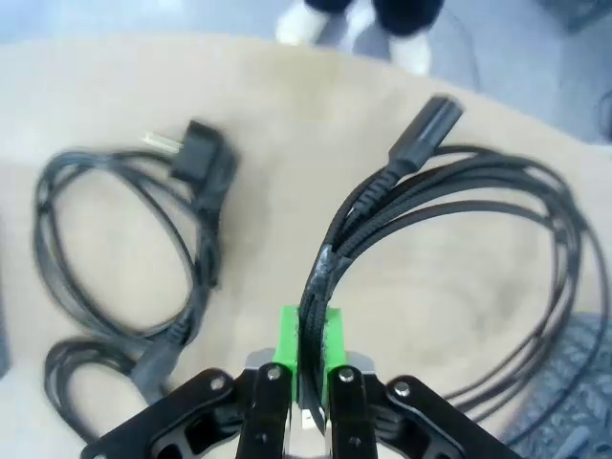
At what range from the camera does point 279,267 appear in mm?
217

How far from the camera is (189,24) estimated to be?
0.82 m

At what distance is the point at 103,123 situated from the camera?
0.20 meters

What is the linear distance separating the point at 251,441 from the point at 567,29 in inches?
56.94

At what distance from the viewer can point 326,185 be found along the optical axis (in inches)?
8.00

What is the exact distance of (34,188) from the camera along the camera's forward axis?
21.0 cm

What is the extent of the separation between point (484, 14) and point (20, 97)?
1186 millimetres

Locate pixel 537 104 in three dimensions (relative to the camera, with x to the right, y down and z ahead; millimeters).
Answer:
(759, -435, 900)

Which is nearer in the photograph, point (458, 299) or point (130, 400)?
point (458, 299)

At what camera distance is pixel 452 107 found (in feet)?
0.37

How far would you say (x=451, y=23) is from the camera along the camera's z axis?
0.85m

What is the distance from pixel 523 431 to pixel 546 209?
193 millimetres

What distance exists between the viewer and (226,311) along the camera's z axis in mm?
227

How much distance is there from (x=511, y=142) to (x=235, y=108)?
174mm

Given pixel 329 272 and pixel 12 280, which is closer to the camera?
pixel 329 272

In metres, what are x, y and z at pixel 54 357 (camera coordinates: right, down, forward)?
(-0.222, 0.106, 0.239)

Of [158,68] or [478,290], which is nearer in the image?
[158,68]

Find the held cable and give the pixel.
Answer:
(355,215)
